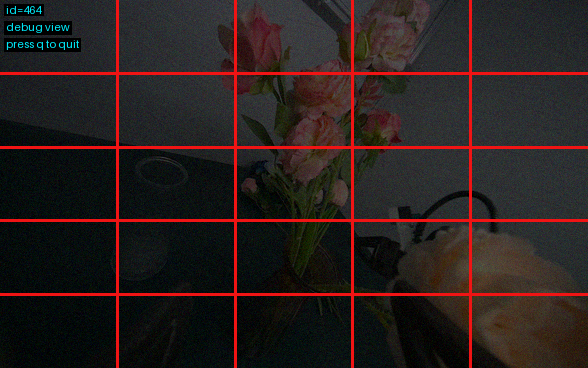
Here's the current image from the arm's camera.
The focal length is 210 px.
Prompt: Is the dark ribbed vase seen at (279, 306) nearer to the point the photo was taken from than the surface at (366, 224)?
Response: yes

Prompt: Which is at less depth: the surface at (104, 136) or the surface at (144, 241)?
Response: the surface at (144, 241)

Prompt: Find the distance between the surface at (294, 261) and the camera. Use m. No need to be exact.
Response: Somewhere near 0.29 metres.

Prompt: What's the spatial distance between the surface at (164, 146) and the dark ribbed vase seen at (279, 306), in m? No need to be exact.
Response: It comes to 0.54 metres.

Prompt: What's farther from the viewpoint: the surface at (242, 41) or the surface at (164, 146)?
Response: My answer is the surface at (164, 146).

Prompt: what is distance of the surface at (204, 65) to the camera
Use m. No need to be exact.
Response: About 0.53 metres.

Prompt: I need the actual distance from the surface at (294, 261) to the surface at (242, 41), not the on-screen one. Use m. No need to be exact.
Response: They're about 0.25 metres apart.

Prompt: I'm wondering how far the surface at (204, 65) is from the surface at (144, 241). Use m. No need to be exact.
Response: That's roughly 0.42 metres.

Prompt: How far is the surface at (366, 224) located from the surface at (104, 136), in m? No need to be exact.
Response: That's roughly 0.94 metres.

